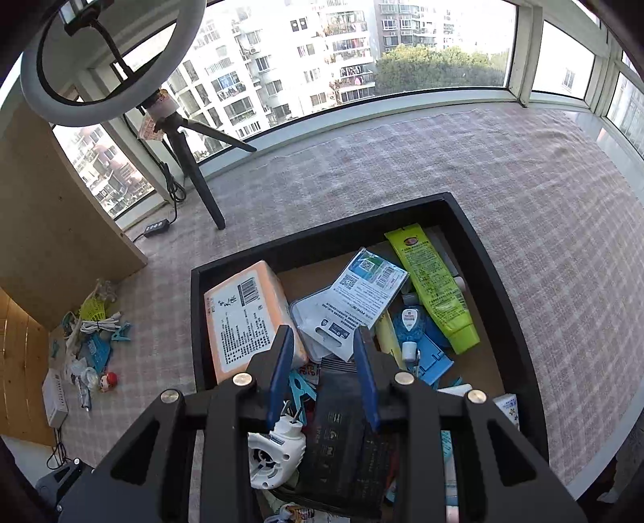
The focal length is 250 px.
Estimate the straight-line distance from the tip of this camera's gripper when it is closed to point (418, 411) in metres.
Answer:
0.075

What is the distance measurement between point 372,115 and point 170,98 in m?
0.354

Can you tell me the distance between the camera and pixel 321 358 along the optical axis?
0.217 m

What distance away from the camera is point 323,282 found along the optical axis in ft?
0.922

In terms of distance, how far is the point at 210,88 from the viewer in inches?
12.26

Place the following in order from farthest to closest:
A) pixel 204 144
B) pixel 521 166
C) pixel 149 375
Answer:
pixel 204 144, pixel 521 166, pixel 149 375

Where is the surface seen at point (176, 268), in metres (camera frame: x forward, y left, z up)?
(0.340, 0.229, -0.001)

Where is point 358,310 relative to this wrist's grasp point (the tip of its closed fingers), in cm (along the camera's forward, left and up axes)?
(9.5, -3.2, -0.3)

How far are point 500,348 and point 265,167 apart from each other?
43.1 cm

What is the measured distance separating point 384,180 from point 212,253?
27.2cm

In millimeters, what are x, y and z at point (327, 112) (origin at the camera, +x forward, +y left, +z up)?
(415, -8, 303)

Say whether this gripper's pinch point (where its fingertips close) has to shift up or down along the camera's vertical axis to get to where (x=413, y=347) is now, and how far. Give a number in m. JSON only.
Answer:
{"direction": "down", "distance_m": 0.036}

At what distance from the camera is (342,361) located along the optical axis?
0.666 ft

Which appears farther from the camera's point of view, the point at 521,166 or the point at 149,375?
the point at 521,166

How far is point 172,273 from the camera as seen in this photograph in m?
0.338

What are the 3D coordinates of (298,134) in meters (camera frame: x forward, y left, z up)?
(0.407, 0.045, 0.245)

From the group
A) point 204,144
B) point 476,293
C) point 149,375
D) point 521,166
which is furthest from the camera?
point 204,144

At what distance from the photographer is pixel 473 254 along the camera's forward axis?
22.1cm

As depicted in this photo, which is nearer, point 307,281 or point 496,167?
point 307,281

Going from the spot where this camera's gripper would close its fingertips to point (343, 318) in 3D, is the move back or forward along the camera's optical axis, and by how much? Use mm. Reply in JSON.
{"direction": "forward", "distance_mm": 95}

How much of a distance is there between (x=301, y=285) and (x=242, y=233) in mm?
129

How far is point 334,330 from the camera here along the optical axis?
222 millimetres

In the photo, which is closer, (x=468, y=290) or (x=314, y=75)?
(x=468, y=290)

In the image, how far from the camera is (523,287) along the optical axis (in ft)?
0.753

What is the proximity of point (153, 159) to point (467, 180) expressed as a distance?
1.693ft

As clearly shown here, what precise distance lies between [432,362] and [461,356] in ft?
0.138

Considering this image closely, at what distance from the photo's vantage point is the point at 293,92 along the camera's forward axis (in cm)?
36.8
